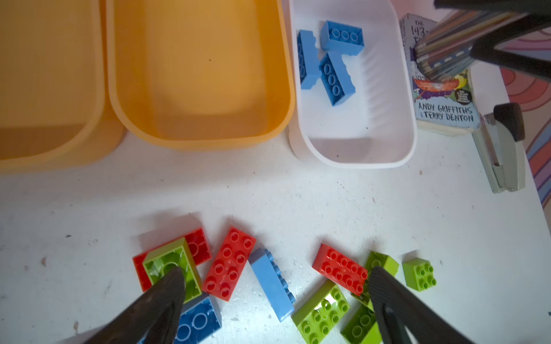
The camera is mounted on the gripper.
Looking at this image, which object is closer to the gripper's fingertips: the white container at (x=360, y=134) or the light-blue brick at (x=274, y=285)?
the light-blue brick
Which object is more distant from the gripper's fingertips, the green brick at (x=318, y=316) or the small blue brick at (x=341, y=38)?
the small blue brick
